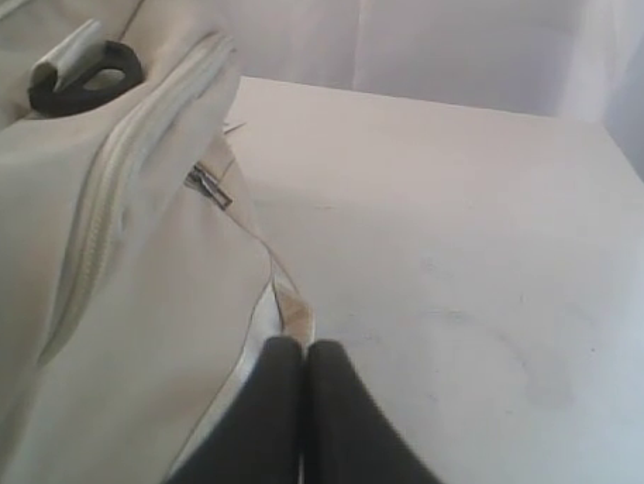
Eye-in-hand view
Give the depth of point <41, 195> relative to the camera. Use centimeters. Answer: ~17.5 cm
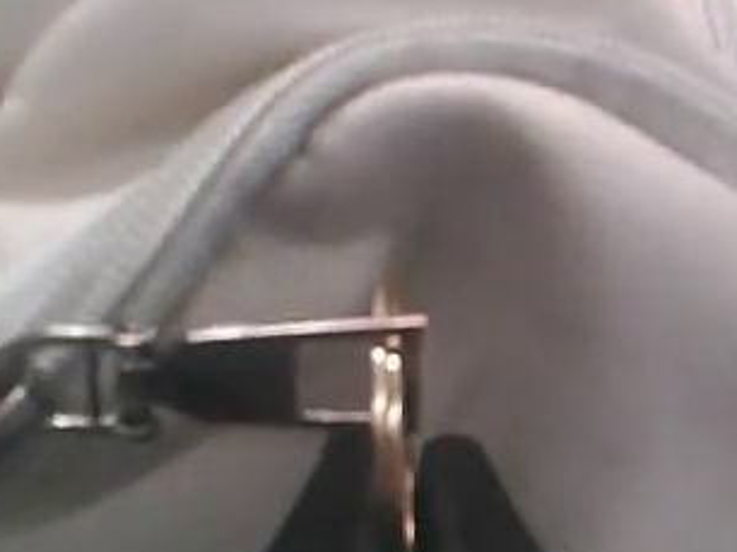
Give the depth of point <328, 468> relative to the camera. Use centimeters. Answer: ~10.6 cm
